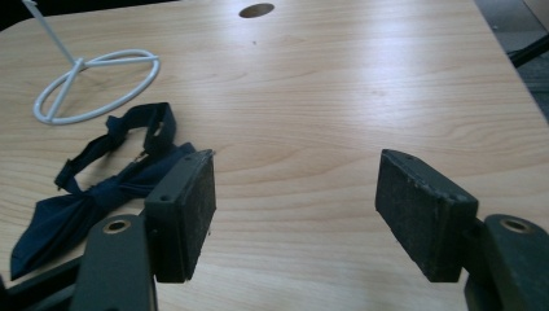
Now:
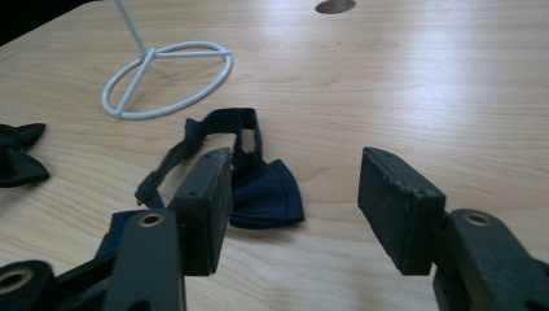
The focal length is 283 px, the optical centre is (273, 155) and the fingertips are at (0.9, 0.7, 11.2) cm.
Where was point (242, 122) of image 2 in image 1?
[160, 115]
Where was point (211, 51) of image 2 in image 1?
[140, 57]
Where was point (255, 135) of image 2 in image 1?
[166, 124]
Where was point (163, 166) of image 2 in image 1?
[81, 156]
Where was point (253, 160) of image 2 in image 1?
[162, 144]
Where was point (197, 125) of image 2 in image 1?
[117, 120]
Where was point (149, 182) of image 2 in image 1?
[66, 170]
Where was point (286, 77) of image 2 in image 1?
[206, 75]
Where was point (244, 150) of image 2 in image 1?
[155, 138]
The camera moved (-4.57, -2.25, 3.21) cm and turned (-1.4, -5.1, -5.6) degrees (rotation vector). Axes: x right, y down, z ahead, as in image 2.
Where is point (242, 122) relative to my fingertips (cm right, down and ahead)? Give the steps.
Match in image 1: (160, 115)
Lens distortion: small
With the camera's turn undone = (160, 115) rotated by (1.4, 5.1, 5.6) degrees = (192, 100)
Parallax in x = 192 - 242 = -50 px
Pixels from centre = 192 - 273 = -81 px
Depth = (focal length * move right - pixels from centre * move ahead) / parallax = (283 * (-4.57) - (-81) * 3.21) / (-50) = (-1293.31 - (-260.01)) / (-50) = -1033.3 / (-50) = 20.7 cm
Right of the camera = (x - centre x) * depth / focal length = (242 - 273) * 20.7 / 283 = -2.3 cm
Down from the camera = (y - centre y) * depth / focal length = (122 - 155) * 20.7 / 283 = -2.4 cm
From the fingertips = (right, down, depth) - fingertips = (-2.3, -2.4, 20.7) - (0.9, 0.7, 11.2) = (-3.2, -3.1, 9.5) cm
Between the fingers? no
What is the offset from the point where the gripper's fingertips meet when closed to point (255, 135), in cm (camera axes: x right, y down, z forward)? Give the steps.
Match in image 1: (166, 124)
Lens distortion: small
With the camera's turn undone = (166, 124) rotated by (1.4, 5.1, 5.6) degrees = (197, 109)
Parallax in x = 197 - 255 = -58 px
Pixels from centre = 197 - 273 = -76 px
Depth = (focal length * move right - pixels from centre * move ahead) / parallax = (283 * (-4.57) - (-76) * 3.21) / (-58) = (-1293.31 - (-243.96)) / (-58) = -1049.35 / (-58) = 18.1 cm
Right of the camera = (x - centre x) * depth / focal length = (255 - 273) * 18.1 / 283 = -1.2 cm
Down from the camera = (y - centre y) * depth / focal length = (135 - 155) * 18.1 / 283 = -1.3 cm
From the fingertips = (right, down, depth) - fingertips = (-1.2, -1.3, 18.1) - (0.9, 0.7, 11.2) = (-2.1, -2.0, 6.9) cm
Between the fingers? no
